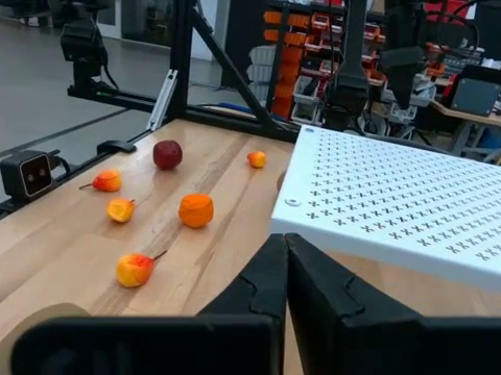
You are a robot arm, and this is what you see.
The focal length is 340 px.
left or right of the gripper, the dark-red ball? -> Compared with the jaws, the dark-red ball is off to the left.
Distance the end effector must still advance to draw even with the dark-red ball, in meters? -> The approach-axis offset between the TCP and the dark-red ball is 0.415 m.
